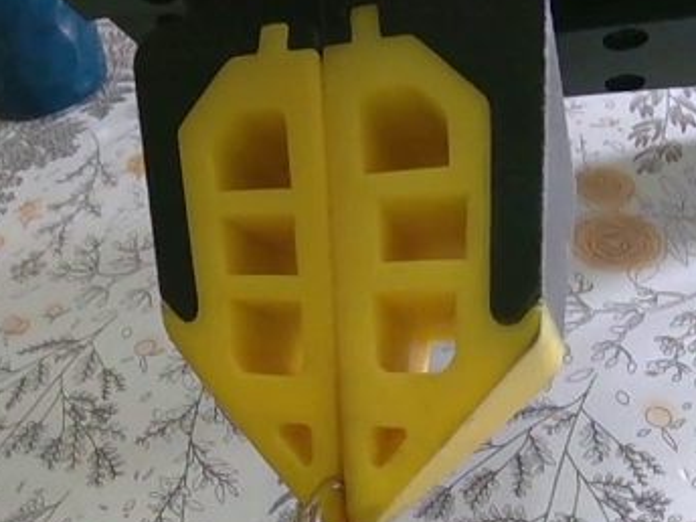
Operator: is pixel <512, 403> behind pixel <486, 464> depth-wise
(Y/N)
Robot: N
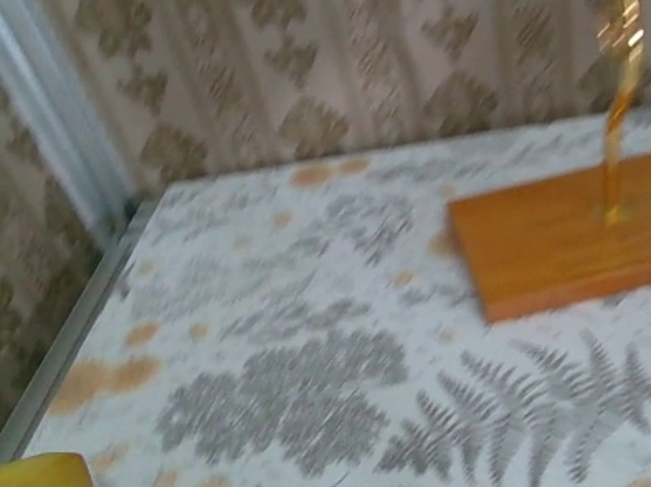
Operator: is pixel <289, 327> behind pixel <555, 378> depth-wise
(Y/N)
Robot: Y
